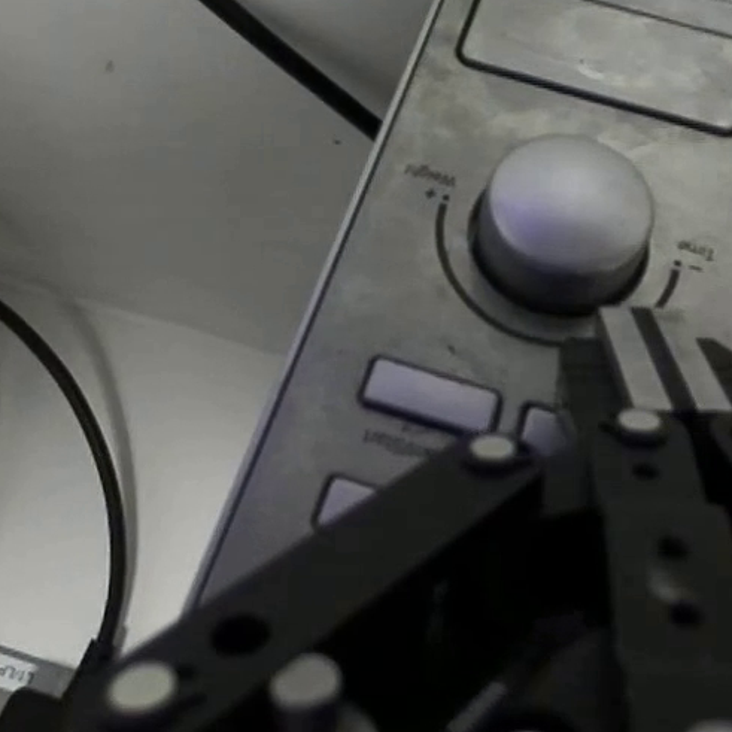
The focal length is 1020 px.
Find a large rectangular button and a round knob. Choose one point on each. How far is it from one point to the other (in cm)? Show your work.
Large rectangular button: at (412, 392), depth ≈ 17.0 cm
Round knob: at (564, 218), depth ≈ 17.9 cm
Gap across the image ≈ 4.0 cm
Depth gap = 17.9 - 17.0 = 0.9 cm
Straight-line distance = √(gap across the image² + depth gap²) = √(4.0² + 0.9²) = 4.1 cm
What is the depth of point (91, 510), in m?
0.47
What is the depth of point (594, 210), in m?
0.18
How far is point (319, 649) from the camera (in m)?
0.09
